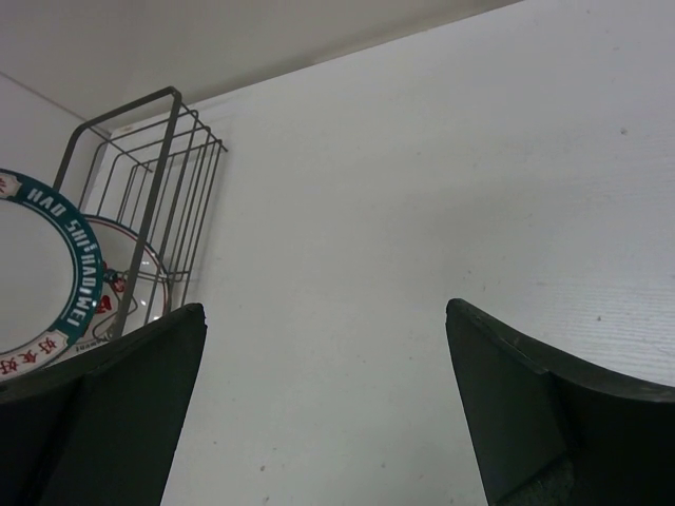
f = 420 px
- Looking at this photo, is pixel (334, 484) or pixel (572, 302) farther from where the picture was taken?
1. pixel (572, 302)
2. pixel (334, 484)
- 2.
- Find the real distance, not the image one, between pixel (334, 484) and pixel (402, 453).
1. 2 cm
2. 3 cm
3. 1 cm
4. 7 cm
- 4.
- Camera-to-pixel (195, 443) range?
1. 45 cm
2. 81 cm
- 1.
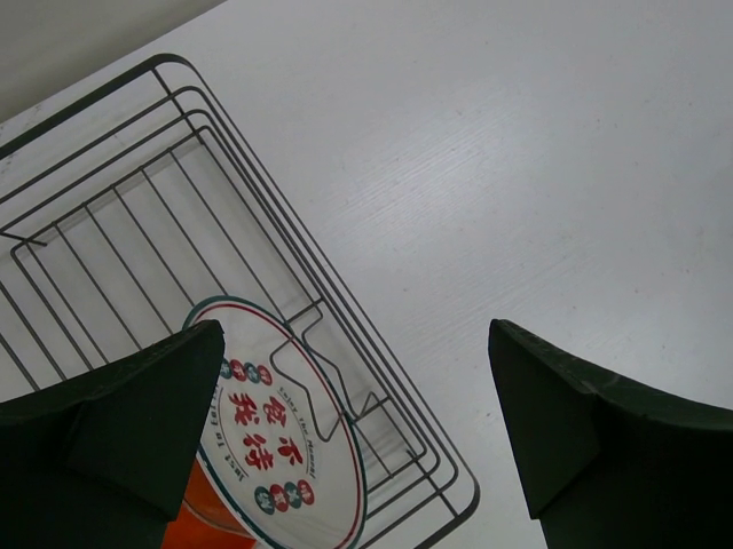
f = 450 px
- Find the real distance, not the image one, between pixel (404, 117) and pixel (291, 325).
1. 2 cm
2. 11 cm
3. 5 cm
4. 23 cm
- 4.
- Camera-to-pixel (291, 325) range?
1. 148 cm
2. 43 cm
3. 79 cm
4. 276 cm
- 2.
